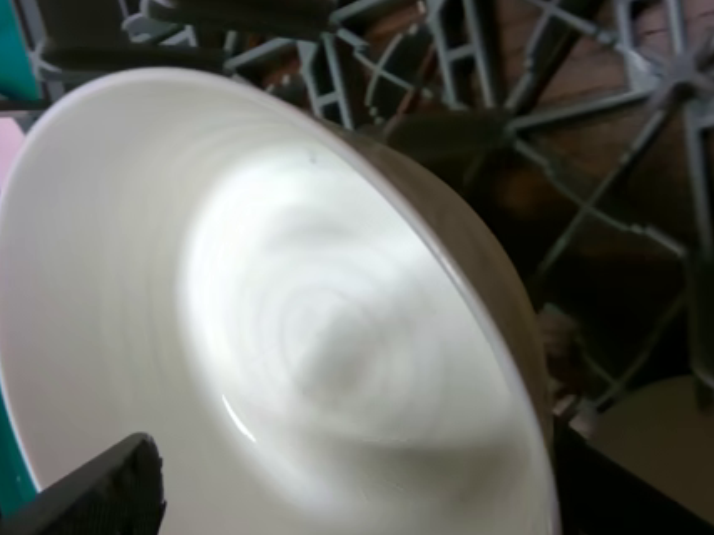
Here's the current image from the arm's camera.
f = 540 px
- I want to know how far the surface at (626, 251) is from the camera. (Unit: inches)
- From the lens, the surface at (626, 251) is about 6.4 in away.
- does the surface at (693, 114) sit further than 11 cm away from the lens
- Yes
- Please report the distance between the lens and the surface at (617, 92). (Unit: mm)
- The surface at (617, 92) sits 153 mm from the camera.
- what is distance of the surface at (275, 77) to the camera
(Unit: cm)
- The surface at (275, 77) appears at a camera distance of 21.5 cm.
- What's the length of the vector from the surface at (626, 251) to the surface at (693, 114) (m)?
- The distance separating the surface at (626, 251) and the surface at (693, 114) is roughly 0.041 m.
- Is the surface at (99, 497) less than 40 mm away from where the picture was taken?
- No
